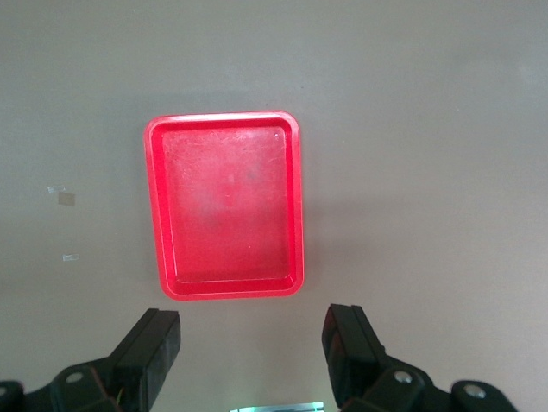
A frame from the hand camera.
Which object has the greater depth, the spot at (x=102, y=389) or the spot at (x=376, y=167)? Answer: Between the spot at (x=102, y=389) and the spot at (x=376, y=167), the greater distance from the camera belongs to the spot at (x=376, y=167).
I want to know how far the spot at (x=470, y=154) is from the camera. I need it in mm. Answer: Relative to the camera, the spot at (x=470, y=154) sits at a depth of 604 mm.
Give an estimate of the distance between the spot at (x=129, y=256) and the spot at (x=102, y=389). I need it in mm. Answer: From the spot at (x=129, y=256) to the spot at (x=102, y=389) it is 525 mm.
What's the z-distance of the spot at (x=263, y=222) from the camera? I need it in mm. Answer: Looking through the camera, the spot at (x=263, y=222) is about 624 mm away.
What's the distance from my viewpoint to the spot at (x=282, y=232)? I need it in mm. Answer: From the lens, the spot at (x=282, y=232) is about 627 mm away.
Distance of the spot at (x=150, y=205) from the lens? I need it in mm. Answer: The camera sees the spot at (x=150, y=205) at a depth of 617 mm.
